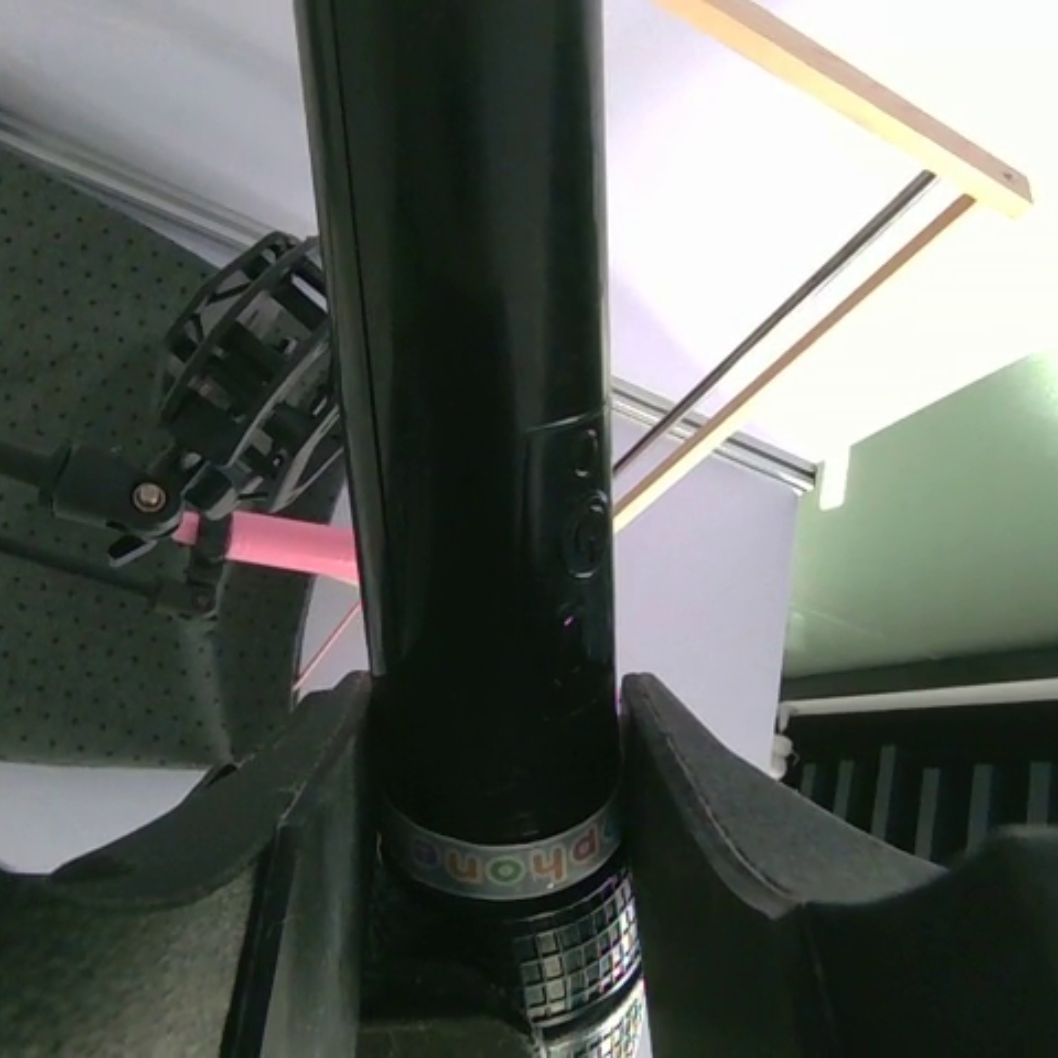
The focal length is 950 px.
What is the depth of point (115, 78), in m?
0.78
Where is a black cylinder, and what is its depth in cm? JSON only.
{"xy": [455, 82], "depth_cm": 9.5}
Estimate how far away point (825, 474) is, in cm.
117.4
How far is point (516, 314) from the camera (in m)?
0.10
